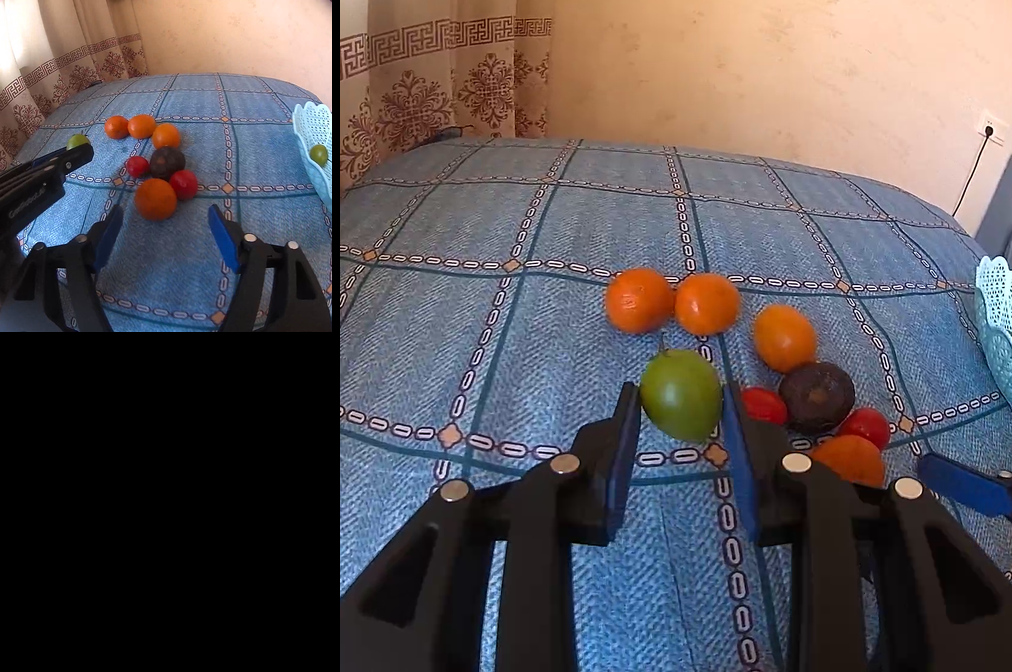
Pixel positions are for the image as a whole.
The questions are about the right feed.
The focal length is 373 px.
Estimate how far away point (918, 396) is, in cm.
20.6
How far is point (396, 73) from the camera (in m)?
0.337
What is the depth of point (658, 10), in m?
0.765
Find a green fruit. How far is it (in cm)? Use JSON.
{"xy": [680, 394], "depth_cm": 11.0}
